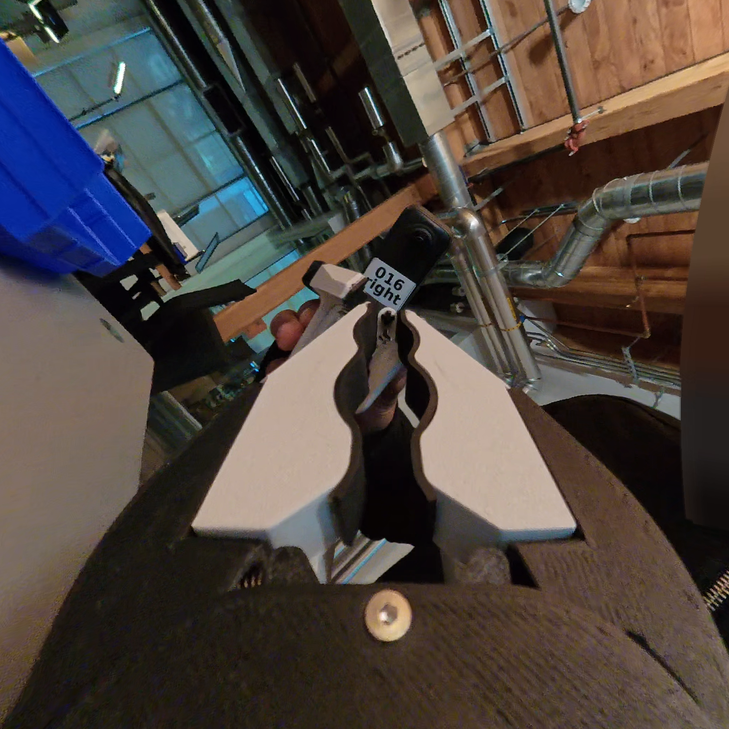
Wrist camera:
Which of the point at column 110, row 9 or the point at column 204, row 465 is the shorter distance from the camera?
point at column 204, row 465
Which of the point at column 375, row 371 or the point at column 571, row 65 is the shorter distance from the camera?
point at column 375, row 371
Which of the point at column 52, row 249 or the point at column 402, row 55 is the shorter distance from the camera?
point at column 52, row 249
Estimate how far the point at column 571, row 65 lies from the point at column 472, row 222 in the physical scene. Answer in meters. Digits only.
1.11
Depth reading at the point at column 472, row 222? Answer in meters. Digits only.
2.57
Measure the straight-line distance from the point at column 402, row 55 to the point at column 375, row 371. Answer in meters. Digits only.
2.88
